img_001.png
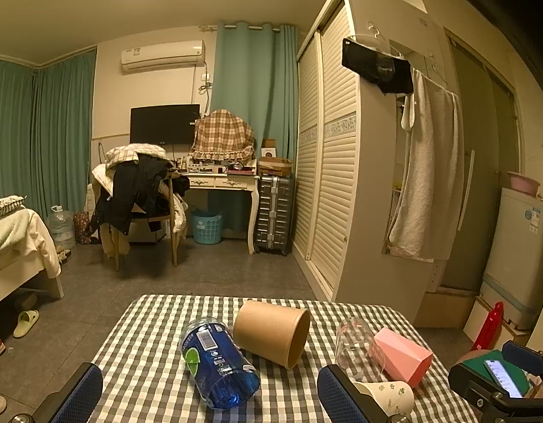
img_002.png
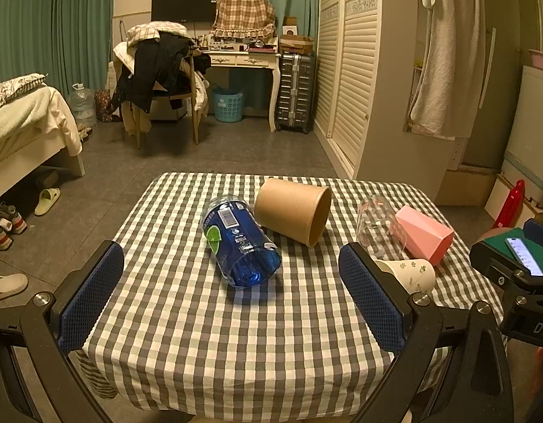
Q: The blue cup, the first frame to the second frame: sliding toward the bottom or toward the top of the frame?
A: toward the top
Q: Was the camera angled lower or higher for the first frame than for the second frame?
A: higher
